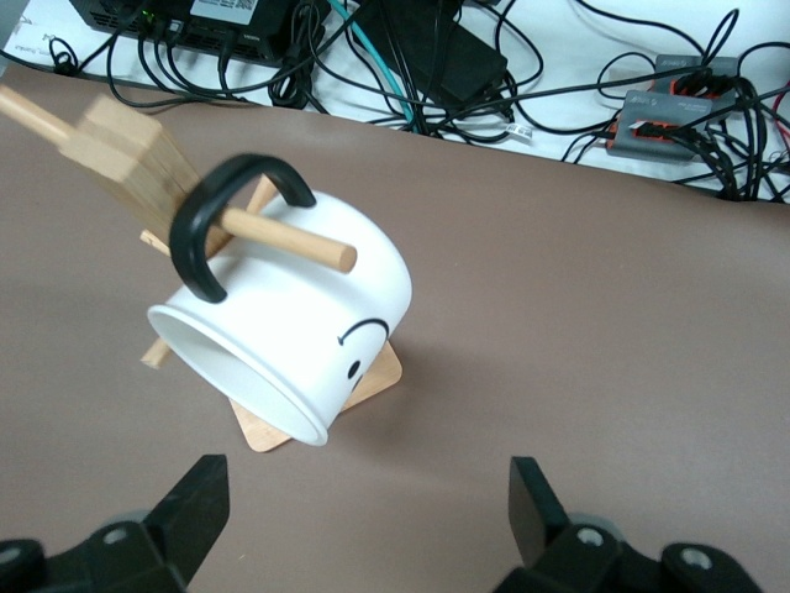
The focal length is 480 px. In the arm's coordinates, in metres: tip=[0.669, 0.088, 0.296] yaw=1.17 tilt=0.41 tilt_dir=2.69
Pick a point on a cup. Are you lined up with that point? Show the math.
Cup: at (300, 328)
Spot straight below the gripper: (384, 469)
Offset right in the image ≈ -0.028 m
Offset up in the image ≈ 0.058 m
Image right, in the arm's axes = (cos(yaw), sin(yaw)) = (cos(1.17), sin(1.17)) = (0.390, 0.921)
Image up, in the arm's axes = (-sin(yaw), cos(yaw)) = (-0.921, 0.390)
Move = offset right × image right + offset up × image up = -0.028 × (0.390, 0.921) + 0.058 × (-0.921, 0.390) = (-0.064, -0.003) m
Target = tip + move = (0.669, 0.088) + (-0.064, -0.003) = (0.605, 0.085) m
Length of the move = √((-0.064)² + (-0.003)²) = 0.064 m
Lined up (within 0.02 m)? 0.064 ≥ 0.02, so no
